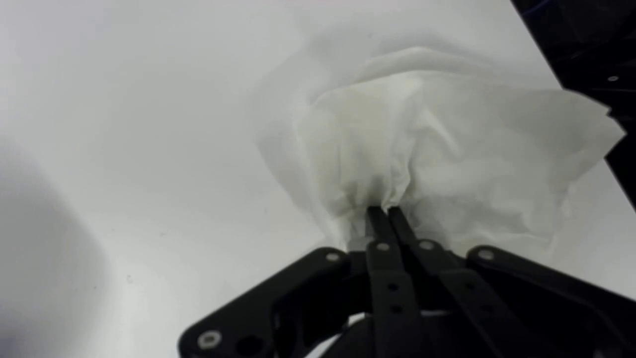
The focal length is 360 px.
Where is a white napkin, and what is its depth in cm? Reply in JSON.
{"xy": [449, 144], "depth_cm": 16.7}
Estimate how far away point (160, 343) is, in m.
0.172
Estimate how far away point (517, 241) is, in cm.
17.0
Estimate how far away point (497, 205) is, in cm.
16.8
